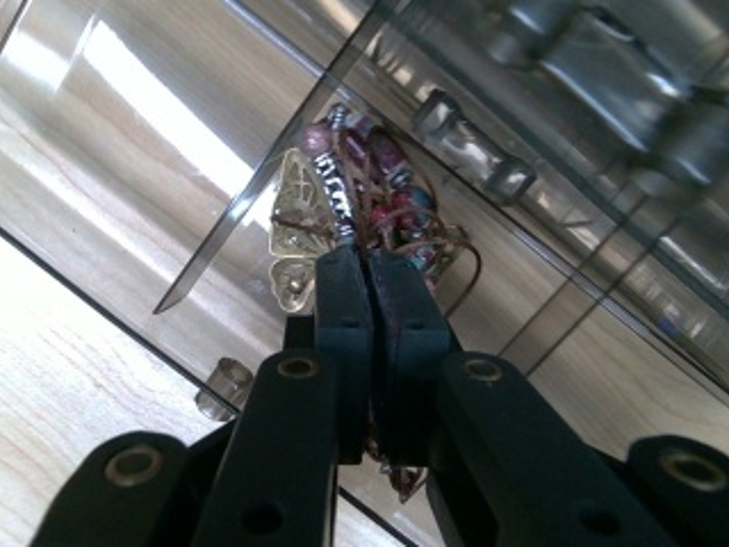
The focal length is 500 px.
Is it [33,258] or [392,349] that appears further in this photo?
[33,258]

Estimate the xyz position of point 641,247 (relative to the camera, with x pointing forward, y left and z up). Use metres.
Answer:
(0.157, -0.083, 0.008)

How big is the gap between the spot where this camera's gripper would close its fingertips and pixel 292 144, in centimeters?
5.7

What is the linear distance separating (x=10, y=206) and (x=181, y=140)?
56 millimetres

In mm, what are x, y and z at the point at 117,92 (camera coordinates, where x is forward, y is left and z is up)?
(140, 73, 54)

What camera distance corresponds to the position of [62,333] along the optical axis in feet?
0.473

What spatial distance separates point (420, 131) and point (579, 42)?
5.1 centimetres

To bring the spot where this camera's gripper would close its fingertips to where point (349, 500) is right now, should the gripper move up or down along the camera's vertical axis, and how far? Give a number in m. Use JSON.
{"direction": "down", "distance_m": 0.064}

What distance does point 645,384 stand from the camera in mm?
160

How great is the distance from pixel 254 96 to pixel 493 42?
0.072m

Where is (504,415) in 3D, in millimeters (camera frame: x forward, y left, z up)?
(65, -18, -18)

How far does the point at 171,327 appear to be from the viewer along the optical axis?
147 millimetres

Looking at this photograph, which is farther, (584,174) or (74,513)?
(584,174)

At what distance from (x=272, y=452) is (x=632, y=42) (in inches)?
6.04

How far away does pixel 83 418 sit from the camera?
5.77 inches

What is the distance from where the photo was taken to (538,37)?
14.6 cm

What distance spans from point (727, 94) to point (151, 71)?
16.8cm

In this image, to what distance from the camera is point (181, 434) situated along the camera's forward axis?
149mm

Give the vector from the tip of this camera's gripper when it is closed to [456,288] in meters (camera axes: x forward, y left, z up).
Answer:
(0.040, -0.029, 0.002)

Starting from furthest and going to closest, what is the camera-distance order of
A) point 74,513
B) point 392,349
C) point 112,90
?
point 112,90, point 392,349, point 74,513

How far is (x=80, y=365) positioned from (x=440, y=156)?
0.127m

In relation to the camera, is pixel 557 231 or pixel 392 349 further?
pixel 557 231

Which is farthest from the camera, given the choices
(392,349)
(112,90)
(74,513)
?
(112,90)

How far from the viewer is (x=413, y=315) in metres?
0.082

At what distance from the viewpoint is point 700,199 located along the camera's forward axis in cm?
15.7

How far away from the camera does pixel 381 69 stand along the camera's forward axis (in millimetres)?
146

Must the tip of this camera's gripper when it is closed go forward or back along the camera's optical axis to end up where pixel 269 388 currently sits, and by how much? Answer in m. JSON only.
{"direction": "back", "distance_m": 0.046}
